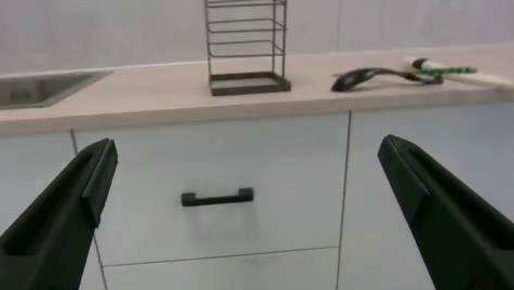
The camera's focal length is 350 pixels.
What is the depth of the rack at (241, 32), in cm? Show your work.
Actual size: about 22.8 cm
Edge pixels: (206, 33), (286, 32)
Size in pixels = sqrt((286 - 206)^2 + (33 - 32)^2) = 80 px
Depth = focal length * actual size / size in pixels = 350 * 22.8 / 80 = 99.8 cm
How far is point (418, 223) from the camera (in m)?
0.112
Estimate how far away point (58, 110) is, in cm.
48.3
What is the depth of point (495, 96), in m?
0.477
